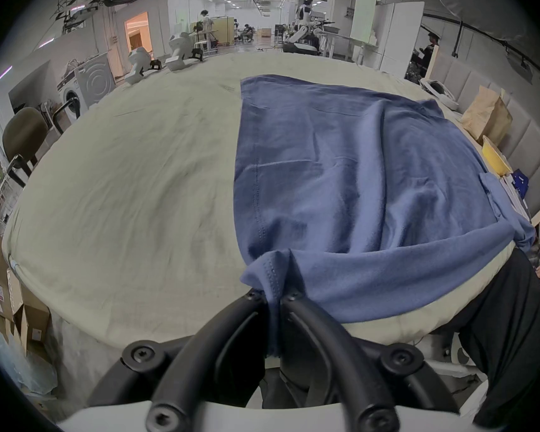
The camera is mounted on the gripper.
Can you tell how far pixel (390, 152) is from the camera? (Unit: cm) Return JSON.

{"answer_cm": 18.7}

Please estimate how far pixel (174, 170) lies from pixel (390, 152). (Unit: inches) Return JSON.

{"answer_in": 10.1}

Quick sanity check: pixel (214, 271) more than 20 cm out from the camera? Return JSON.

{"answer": false}

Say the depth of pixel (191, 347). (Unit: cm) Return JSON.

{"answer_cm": 5.1}

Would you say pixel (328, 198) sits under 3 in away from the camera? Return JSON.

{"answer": false}

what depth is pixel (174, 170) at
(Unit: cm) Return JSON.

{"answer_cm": 16.1}

